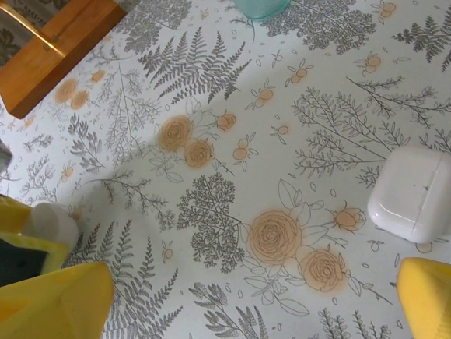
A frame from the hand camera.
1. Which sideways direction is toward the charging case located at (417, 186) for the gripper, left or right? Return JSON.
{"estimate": "right"}
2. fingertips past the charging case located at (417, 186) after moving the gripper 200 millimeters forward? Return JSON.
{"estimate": true}
